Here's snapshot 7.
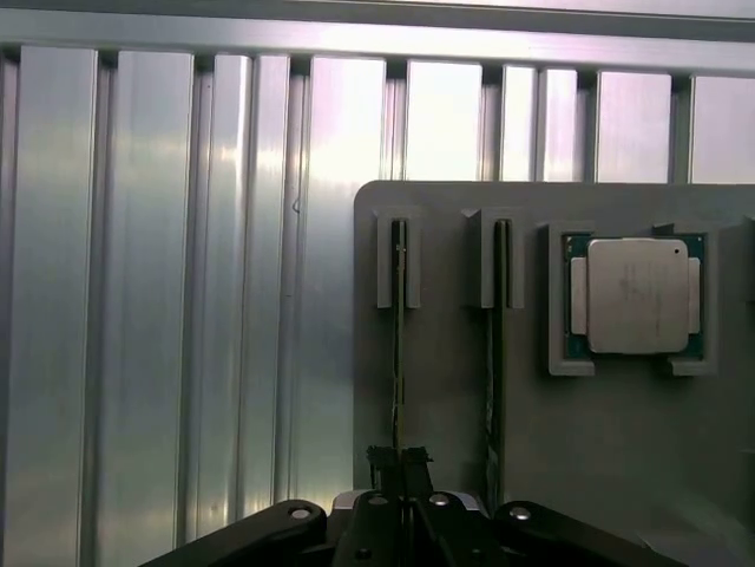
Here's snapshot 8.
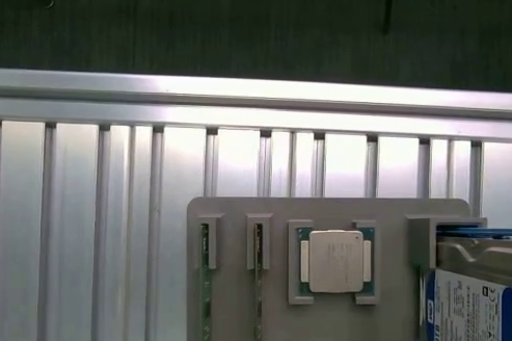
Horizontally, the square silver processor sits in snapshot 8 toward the right.
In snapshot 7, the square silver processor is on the right.
